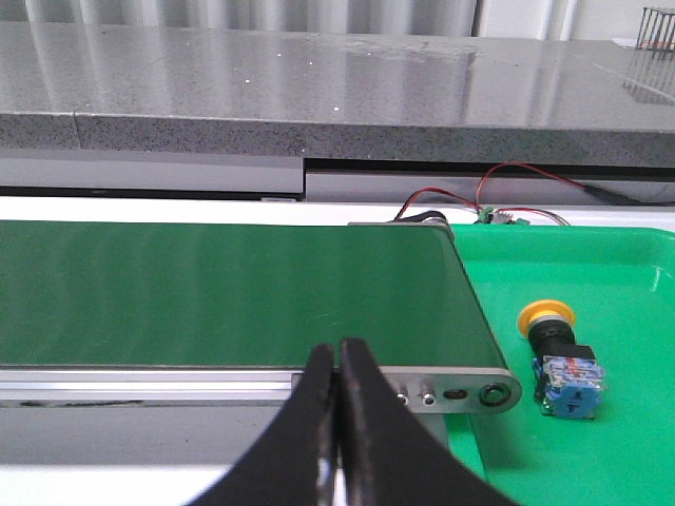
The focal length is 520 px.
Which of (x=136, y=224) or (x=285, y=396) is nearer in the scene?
(x=285, y=396)

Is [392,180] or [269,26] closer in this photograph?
[392,180]

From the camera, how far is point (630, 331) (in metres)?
0.397

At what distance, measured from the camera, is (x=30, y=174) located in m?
0.562

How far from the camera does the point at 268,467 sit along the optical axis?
6.9 centimetres

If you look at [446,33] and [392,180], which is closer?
[392,180]

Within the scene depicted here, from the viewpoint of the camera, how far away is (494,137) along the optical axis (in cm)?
53.9

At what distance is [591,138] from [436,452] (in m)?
0.548

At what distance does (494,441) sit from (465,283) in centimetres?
9.4

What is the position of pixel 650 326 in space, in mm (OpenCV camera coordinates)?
(243, 66, 403)

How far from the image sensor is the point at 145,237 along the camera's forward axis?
0.367 meters

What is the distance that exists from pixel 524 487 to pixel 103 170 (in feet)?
1.627

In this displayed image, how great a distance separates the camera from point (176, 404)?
26.5 cm

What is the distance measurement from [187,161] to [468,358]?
39.9cm

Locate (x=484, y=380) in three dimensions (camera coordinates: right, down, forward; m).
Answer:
(0.075, 0.069, 0.259)

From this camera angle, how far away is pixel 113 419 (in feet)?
0.885

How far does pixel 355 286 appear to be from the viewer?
0.324 meters

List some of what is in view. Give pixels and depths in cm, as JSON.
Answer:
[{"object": "button", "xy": [559, 357], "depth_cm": 32.4}, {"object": "green tray", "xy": [621, 274], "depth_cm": 46.7}]
